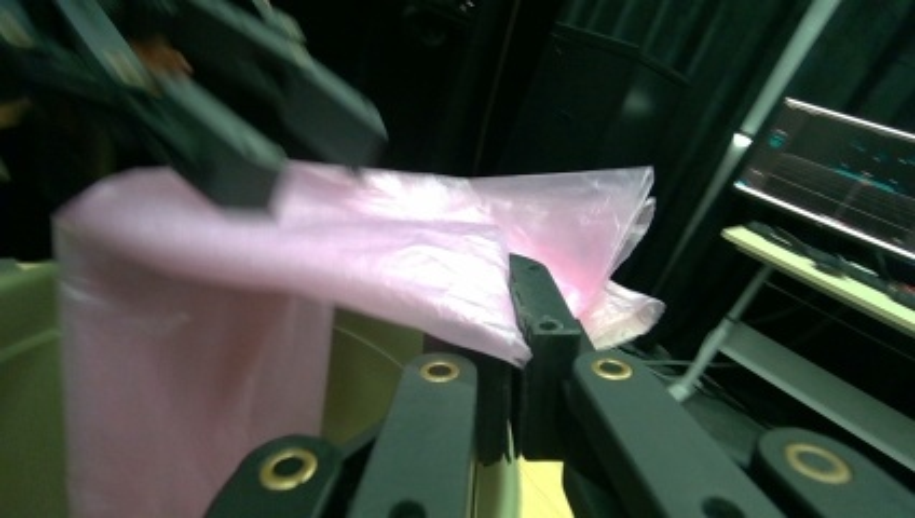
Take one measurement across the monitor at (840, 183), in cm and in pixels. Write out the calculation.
Actual span ≈ 34.4 cm
Edge pixels: (823, 225), (866, 122)
Span in pixels = √((866 − 823)² + (225 − 122)²) = 112 px
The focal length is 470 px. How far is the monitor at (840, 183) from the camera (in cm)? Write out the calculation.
Distance = focal length × actual span ÷ span in pixels = 470 × 34.4 ÷ 112 = 144.4 cm
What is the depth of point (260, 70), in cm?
17.4
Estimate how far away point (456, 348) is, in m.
0.086
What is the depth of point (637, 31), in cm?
186.2
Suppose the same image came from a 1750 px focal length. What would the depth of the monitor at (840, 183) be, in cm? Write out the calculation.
Distance = focal length × actual span ÷ span in pixels = 1750 × 34.4 ÷ 112 = 537.5 cm
